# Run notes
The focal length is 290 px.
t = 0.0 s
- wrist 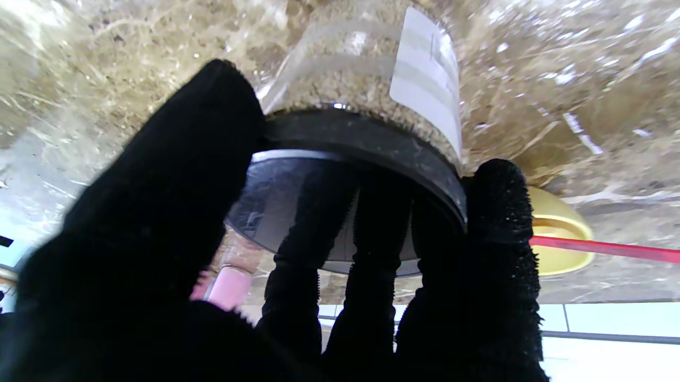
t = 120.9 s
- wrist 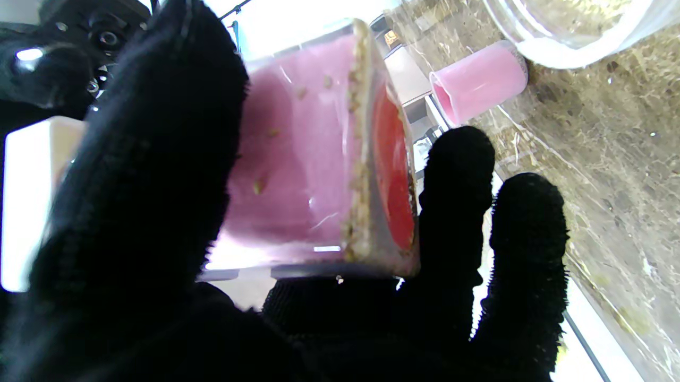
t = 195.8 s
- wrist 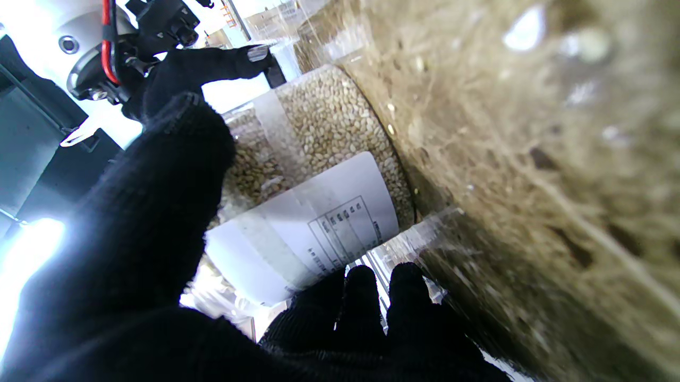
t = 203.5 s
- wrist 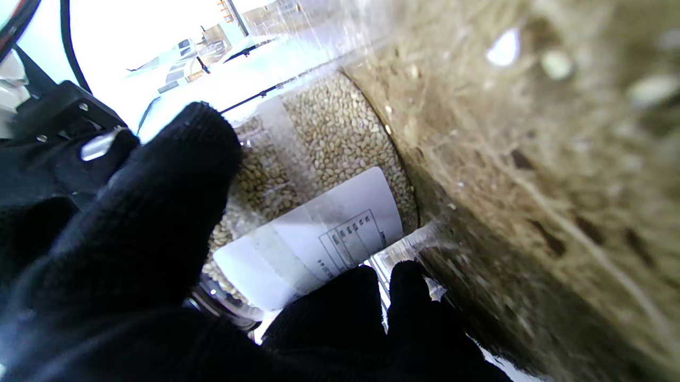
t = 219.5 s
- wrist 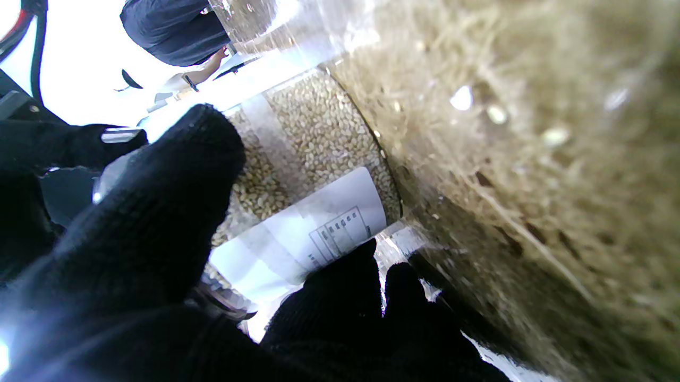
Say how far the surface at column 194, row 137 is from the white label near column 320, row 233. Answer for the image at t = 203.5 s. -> Approx. 4.7 cm
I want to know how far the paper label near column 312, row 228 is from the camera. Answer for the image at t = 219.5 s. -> Approx. 10.5 cm
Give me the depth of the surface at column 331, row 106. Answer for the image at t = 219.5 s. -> Approx. 10.6 cm
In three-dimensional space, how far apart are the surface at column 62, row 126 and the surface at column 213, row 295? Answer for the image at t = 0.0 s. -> Approx. 33.8 cm
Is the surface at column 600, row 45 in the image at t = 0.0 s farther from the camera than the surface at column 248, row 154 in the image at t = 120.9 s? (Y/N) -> Y
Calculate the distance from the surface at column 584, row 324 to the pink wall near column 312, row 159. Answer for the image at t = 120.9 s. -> Approx. 56.1 cm
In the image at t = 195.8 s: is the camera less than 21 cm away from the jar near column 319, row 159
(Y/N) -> Y
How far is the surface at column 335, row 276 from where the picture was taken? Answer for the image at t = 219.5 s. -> Approx. 11.3 cm
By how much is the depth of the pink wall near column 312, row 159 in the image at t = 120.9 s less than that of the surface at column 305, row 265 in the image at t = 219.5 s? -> 3.8 cm
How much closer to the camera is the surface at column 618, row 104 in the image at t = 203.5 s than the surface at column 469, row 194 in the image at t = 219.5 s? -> 3.7 cm
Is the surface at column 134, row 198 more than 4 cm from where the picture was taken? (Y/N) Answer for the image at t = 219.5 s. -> Y
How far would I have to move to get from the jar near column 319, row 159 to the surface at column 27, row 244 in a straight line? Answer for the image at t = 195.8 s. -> Approx. 310.8 cm
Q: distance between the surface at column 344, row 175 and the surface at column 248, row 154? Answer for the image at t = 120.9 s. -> Approx. 2.9 cm
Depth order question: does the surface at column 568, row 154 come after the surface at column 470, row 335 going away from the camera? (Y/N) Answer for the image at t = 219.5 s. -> N
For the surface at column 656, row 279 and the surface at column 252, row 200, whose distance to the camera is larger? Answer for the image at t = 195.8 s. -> The surface at column 252, row 200
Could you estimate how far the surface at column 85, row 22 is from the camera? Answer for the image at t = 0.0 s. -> Approx. 15.7 cm
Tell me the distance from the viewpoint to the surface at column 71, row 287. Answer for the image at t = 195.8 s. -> Approx. 4.6 cm
